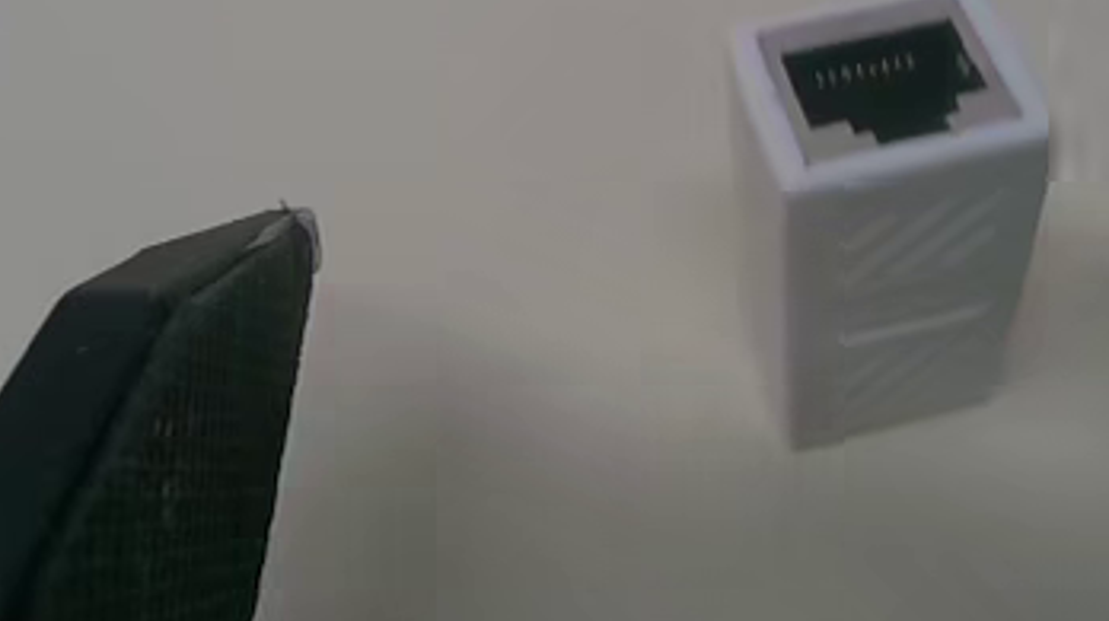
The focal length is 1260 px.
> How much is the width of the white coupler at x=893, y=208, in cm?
2.1 centimetres.
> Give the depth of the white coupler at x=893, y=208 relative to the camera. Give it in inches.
3.6 inches.
